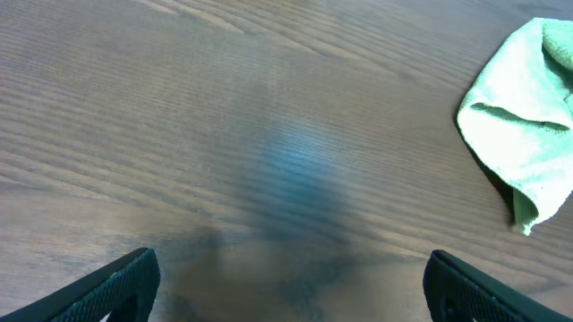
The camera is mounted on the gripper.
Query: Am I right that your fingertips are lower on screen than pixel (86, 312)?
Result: No.
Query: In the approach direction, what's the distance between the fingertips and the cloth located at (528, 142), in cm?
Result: The cloth located at (528, 142) is 19.8 centimeters ahead.
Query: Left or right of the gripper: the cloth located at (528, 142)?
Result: I'm going with right.
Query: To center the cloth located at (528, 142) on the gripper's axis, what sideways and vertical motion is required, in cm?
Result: Move 24.1 centimeters right and 3.8 centimeters down.
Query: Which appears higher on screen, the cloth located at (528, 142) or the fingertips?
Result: The cloth located at (528, 142) is higher in the image.
